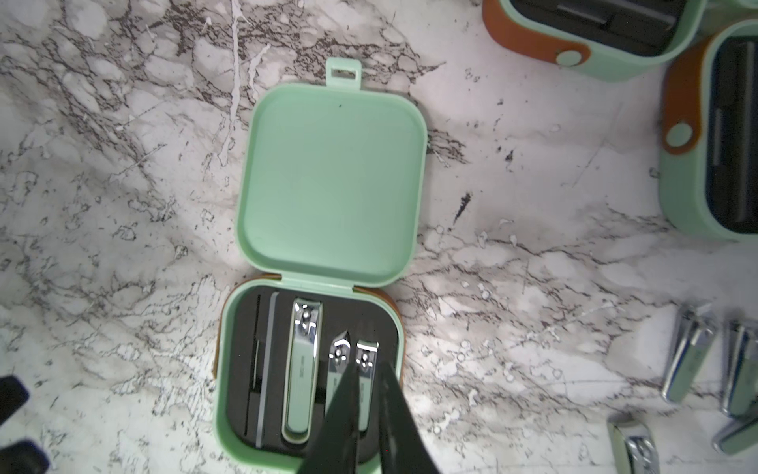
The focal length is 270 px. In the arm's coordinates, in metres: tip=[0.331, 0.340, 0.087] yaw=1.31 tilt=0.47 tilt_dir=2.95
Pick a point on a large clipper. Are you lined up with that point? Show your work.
Large clipper: pixel (303, 369)
Where the gripper would land: (375, 323)
Offset right in the image ≈ -0.043 m
Offset up in the image ≈ -0.027 m
Image right, in the arm's axes = (cos(yaw), sin(yaw)) = (cos(1.31), sin(1.31)) = (0.258, 0.966)
Image up, in the arm's axes = (-sin(yaw), cos(yaw)) = (-0.966, 0.258)
Move = offset right × image right + offset up × image up = -0.043 × (0.258, 0.966) + (-0.027) × (-0.966, 0.258) = (0.015, -0.049) m
Goal = tip + move = (0.331, 0.340) + (0.015, -0.049) = (0.346, 0.291) m
Distance to move = √(0.015² + (-0.049)²) = 0.051 m
Lined up (within 0.02 m)? 0.051 ≥ 0.02, so no
